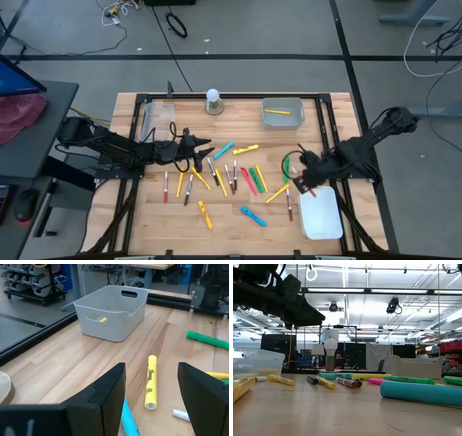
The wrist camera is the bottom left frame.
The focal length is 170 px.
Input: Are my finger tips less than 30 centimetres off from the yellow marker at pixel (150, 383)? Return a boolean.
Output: true
